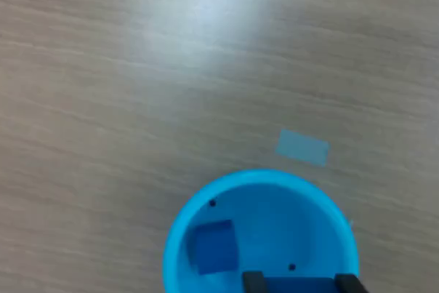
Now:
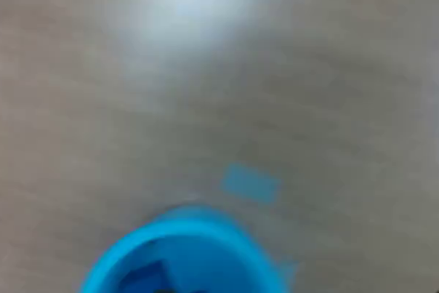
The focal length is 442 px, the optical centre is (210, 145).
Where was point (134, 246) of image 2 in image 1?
[213, 191]
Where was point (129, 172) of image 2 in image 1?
[190, 138]
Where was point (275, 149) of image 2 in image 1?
[328, 111]
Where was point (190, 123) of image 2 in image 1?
[246, 90]
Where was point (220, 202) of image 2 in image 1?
[276, 163]
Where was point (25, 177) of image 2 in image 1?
[94, 146]
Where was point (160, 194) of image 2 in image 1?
[219, 158]
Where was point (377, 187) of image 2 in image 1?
[427, 144]
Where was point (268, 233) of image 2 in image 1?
[323, 191]
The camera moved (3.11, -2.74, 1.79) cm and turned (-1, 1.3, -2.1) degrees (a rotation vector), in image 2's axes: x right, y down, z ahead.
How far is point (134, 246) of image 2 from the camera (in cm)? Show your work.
In image 1: (213, 191)
Lens distortion: small
Without the rotation = (213, 191) rotated by (1, -1.3, 2.1) degrees = (201, 183)
Shift in x = 201 - 134 = 67 px
Pixels from centre = 201 - 210 = -9 px
Depth = (focal length × move right - pixels from centre × move ahead) / shift = (442 × 3.11 - (-9) × 1.79) / 67 = (1374.62 - (-16.11)) / 67 = 1390.73 / 67 = 20.8 cm
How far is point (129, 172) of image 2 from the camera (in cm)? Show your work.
In image 1: (190, 138)
Lens distortion: small
Without the rotation = (190, 138) rotated by (1, -1.3, 2.1) degrees = (180, 129)
Shift in x = 180 - 129 = 51 px
Pixels from centre = 180 - 210 = -30 px
Depth = (focal length × move right - pixels from centre × move ahead) / shift = (442 × 3.11 - (-30) × 1.79) / 51 = (1374.62 - (-53.7)) / 51 = 1428.32 / 51 = 28.0 cm
